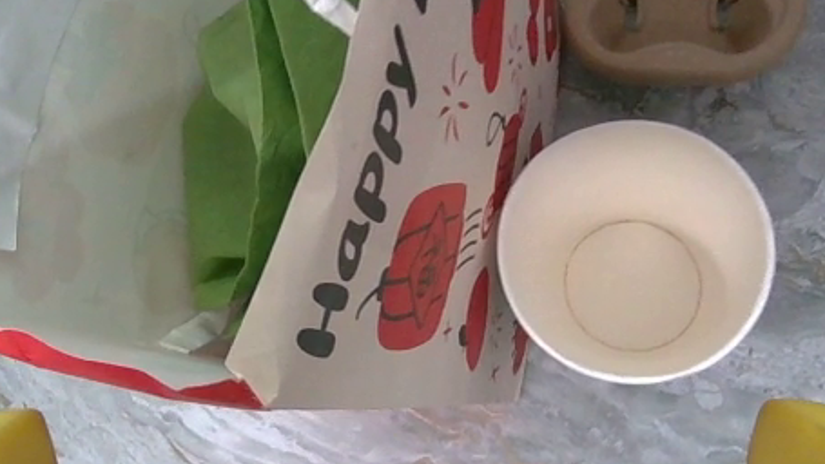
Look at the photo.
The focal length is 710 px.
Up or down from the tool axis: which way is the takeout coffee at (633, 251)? In the end effector's frame, the vertical direction toward the takeout coffee at (633, 251) is down.
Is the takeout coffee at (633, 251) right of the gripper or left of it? To center on the takeout coffee at (633, 251), the arm must translate right.
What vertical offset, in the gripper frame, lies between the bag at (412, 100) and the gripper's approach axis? In the gripper's frame, the bag at (412, 100) sits relative to its pointing line, up or down, at 0.020 meters up.
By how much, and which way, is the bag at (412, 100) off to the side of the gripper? The horizontal offset in the image from the tool tip to the bag at (412, 100) is 0.003 meters right.
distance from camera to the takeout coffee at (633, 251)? In this image, the depth of the takeout coffee at (633, 251) is roughly 0.331 meters.
